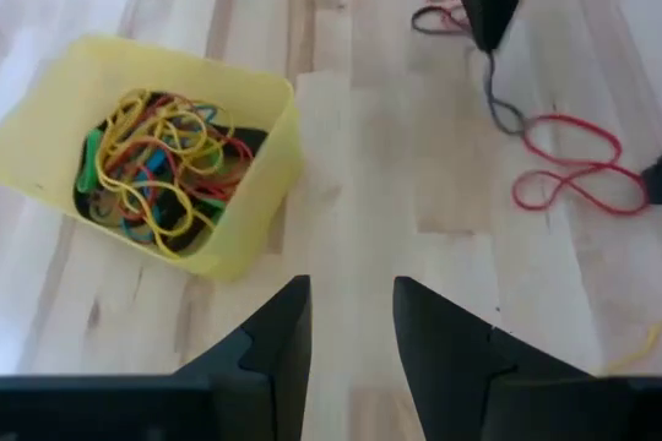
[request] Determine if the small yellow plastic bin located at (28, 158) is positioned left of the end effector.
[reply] yes
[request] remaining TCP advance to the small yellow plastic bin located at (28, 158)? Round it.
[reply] 21 centimeters forward.
